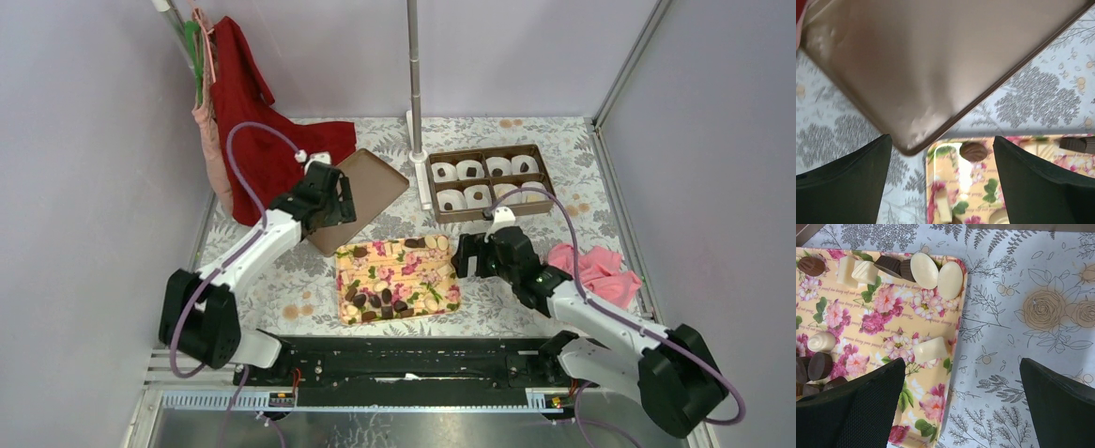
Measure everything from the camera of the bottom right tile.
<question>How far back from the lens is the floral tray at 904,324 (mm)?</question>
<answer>238</answer>
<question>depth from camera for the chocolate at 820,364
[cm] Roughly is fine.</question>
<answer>25</answer>
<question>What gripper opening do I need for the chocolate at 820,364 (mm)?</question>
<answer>27</answer>
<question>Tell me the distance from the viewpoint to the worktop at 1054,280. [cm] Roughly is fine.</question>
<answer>20</answer>
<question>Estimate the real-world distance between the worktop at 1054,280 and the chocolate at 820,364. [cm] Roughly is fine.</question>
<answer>29</answer>
